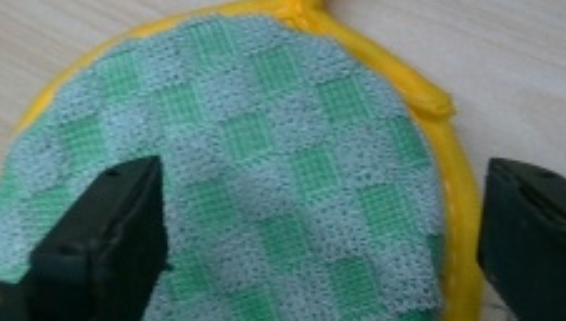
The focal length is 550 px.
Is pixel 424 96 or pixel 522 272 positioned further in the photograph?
pixel 424 96

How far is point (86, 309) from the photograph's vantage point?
0.07 meters

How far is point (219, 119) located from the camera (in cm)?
11.8

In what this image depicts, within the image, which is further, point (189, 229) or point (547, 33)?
point (547, 33)

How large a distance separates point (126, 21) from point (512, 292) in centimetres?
12.5

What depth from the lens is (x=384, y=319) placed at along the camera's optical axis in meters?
0.10

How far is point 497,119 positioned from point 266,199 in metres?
0.07

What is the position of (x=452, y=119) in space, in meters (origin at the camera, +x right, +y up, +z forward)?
(0.043, 0.011, 0.140)

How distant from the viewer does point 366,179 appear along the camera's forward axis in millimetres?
110

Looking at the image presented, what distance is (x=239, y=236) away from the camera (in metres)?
0.11

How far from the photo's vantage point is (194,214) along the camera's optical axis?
113 millimetres

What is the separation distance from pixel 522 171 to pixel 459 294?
4.2cm

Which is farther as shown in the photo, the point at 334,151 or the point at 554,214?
the point at 334,151

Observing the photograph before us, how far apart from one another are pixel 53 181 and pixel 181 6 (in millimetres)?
65

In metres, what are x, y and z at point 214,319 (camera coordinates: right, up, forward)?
(-0.014, -0.032, 0.109)

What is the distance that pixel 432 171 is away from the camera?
111 mm

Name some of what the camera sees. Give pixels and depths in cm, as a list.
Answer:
- round pot holder (271, 236): 11.0 cm

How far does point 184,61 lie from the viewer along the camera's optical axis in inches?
4.82
